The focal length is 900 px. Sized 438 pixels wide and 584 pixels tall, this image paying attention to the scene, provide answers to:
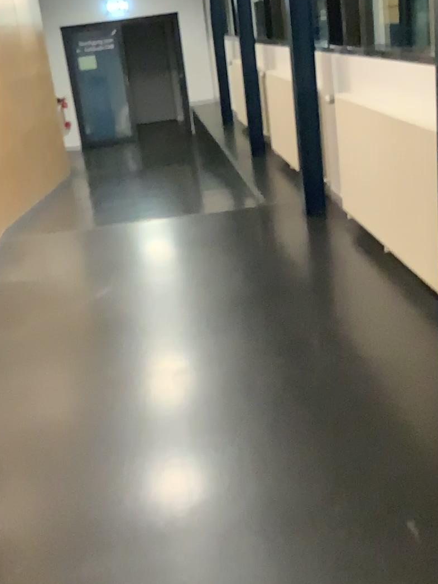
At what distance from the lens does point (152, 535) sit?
260 centimetres

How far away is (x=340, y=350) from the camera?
3855 millimetres

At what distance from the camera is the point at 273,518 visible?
2615 mm

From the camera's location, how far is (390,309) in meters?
4.36

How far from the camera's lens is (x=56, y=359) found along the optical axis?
4.18 metres

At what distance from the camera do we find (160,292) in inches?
196

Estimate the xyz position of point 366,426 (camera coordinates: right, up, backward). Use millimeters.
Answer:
(520, -474, -3136)

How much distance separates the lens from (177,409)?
346 cm

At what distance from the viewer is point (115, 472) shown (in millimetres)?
3025

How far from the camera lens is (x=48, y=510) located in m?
2.84
